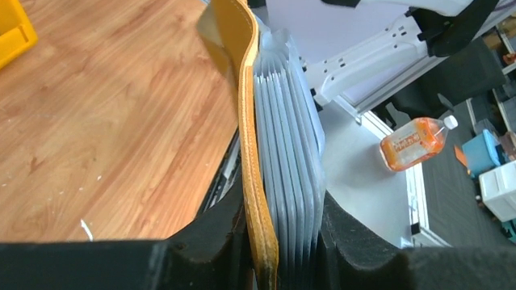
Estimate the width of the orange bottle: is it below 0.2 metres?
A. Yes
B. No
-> A
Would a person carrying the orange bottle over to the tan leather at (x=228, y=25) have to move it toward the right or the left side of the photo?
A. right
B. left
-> B
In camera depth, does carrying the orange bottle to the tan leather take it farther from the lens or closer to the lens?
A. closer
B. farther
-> A
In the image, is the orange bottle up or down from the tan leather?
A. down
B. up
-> A
